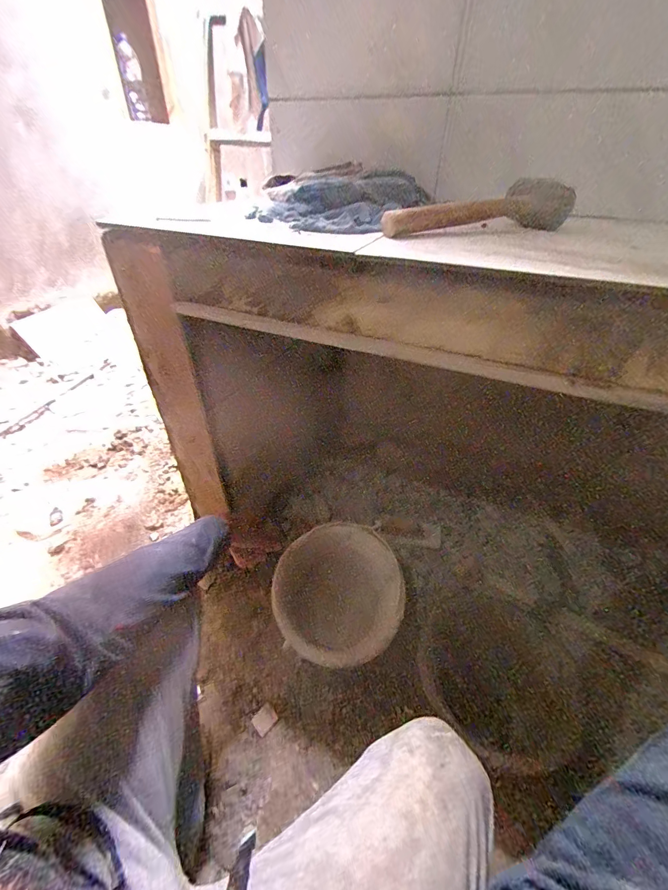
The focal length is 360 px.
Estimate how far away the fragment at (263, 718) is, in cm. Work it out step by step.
Opposite edges: (254, 730), (274, 710)
True span ≈ 5.1 cm
Span in pixels = √((274 − 254)² + (730 − 710)²) = 28 px
Depth = focal length × true span / span in pixels = 360 × 5.1 / 28 = 65.6 cm
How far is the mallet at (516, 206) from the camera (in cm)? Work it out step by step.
Opposite edges: (384, 212), (574, 204)
True span ≈ 25.5 cm
Span in pixels = √((574 − 384)² + (212 − 204)²) = 190 px
Depth = focal length × true span / span in pixels = 360 × 25.5 / 190 = 48.3 cm
